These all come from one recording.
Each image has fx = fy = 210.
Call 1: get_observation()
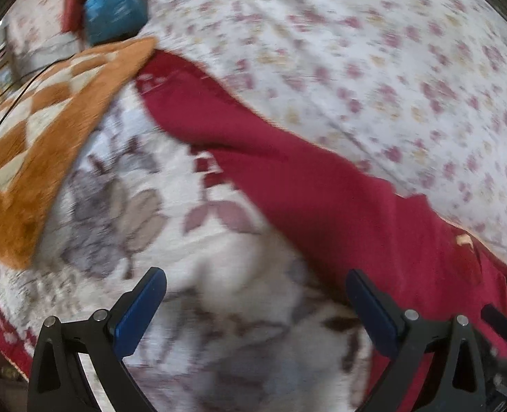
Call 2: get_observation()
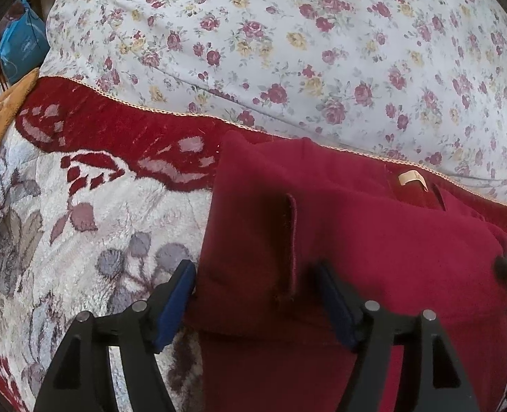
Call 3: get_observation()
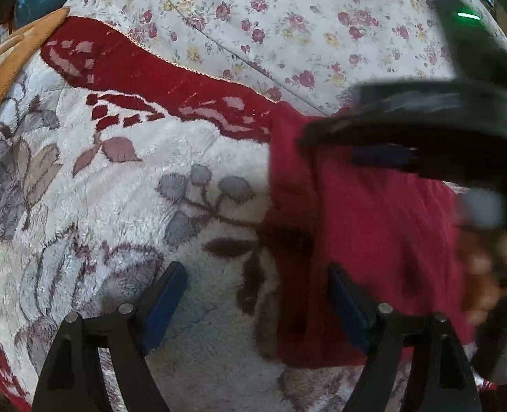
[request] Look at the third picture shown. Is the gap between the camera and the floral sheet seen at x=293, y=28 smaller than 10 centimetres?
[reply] Nope.
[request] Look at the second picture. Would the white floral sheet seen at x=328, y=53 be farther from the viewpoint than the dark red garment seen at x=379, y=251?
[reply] Yep.
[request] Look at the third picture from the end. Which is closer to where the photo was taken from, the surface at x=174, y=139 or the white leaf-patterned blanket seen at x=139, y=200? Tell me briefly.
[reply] The white leaf-patterned blanket seen at x=139, y=200 sits closer.
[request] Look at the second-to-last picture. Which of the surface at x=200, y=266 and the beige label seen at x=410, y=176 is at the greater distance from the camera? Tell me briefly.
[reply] Looks like the beige label seen at x=410, y=176.
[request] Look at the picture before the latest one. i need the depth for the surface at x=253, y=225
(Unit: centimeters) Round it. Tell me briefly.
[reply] Approximately 12 centimetres.
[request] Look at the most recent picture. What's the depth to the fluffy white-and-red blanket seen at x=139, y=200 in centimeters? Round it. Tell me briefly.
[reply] 13 centimetres from the camera.
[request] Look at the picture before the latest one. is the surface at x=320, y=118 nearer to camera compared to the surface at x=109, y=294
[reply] Nope.
